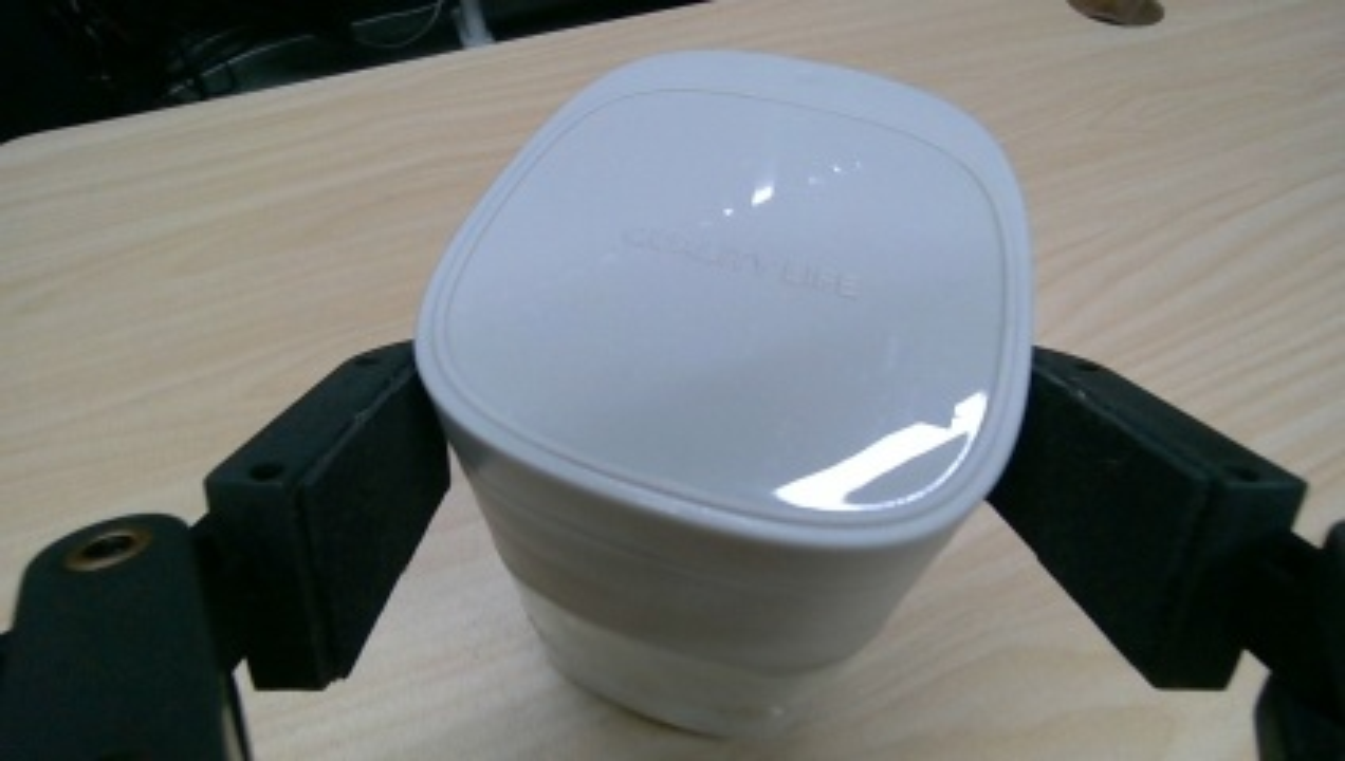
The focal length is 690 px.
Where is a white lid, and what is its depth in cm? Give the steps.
Location: (724, 331)
Opposite edges: (458, 236), (1029, 343)
Span in pixels = √((1029 − 458)² + (343 − 236)²) = 581 px
True span ≈ 7.2 cm
Distance = focal length × true span ÷ span in pixels = 690 × 7.2 ÷ 581 = 8.6 cm
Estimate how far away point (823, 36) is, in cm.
34.9
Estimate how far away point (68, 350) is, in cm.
22.5
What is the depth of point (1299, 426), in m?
0.214
